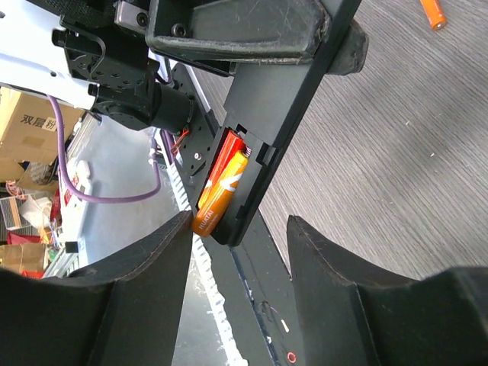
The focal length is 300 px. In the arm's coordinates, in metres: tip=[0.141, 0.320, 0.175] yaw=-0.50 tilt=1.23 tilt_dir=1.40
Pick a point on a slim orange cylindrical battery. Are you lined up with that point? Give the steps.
Slim orange cylindrical battery: at (441, 20)
Spot straight below the gripper: (239, 218)
Offset right in the image ≈ 0.083 m
Offset up in the image ≈ 0.163 m
Image right, in the arm's axes = (cos(yaw), sin(yaw)) = (cos(-0.50), sin(-0.50)) = (0.878, -0.479)
Image up, in the arm's axes = (-sin(yaw), cos(yaw)) = (0.479, 0.878)
Move = offset right × image right + offset up × image up = 0.083 × (0.878, -0.479) + 0.163 × (0.479, 0.878) = (0.151, 0.103) m
Target = tip + move = (0.141, 0.320) + (0.151, 0.103) = (0.292, 0.423) m
Distance to move = √(0.151² + 0.103²) = 0.183 m
Lined up (within 0.02 m)? 0.183 ≥ 0.02, so no
